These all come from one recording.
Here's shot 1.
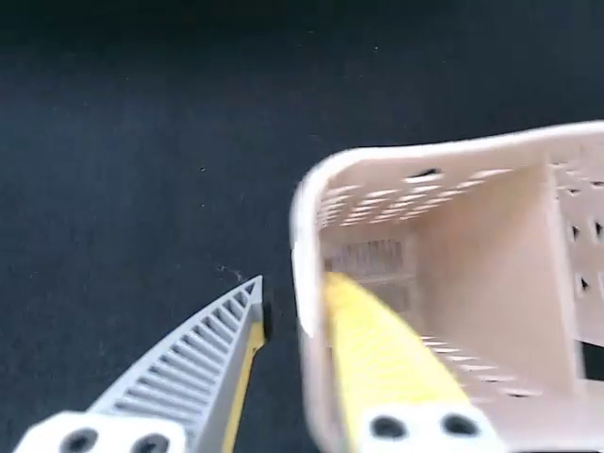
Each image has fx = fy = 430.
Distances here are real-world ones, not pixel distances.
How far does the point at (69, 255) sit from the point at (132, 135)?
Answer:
Close to 3.1 inches.
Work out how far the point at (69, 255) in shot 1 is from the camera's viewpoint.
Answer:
The camera is 9.9 inches from the point at (69, 255) in shot 1.
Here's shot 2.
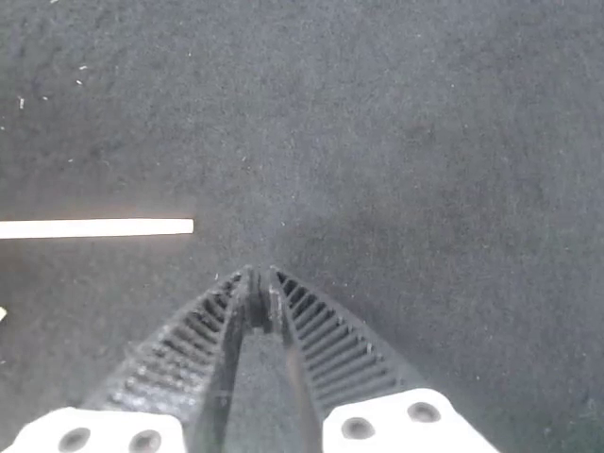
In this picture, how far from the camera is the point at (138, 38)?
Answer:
Estimated at 6.3 inches.
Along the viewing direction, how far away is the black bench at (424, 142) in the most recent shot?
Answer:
Estimated at 6.0 inches.
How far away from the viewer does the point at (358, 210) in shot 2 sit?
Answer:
Its depth is about 5.9 inches.
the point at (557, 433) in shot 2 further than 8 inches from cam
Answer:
Nope
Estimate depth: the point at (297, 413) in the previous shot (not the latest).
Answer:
About 9.5 inches.
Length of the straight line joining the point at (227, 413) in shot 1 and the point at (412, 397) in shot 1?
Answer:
Roughly 1.5 inches in a straight line.
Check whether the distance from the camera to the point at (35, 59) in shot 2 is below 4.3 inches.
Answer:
Nope
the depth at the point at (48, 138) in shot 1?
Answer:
Around 10.3 inches.
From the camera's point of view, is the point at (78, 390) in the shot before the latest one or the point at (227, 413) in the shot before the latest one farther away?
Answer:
It would be the point at (78, 390) in the shot before the latest one.
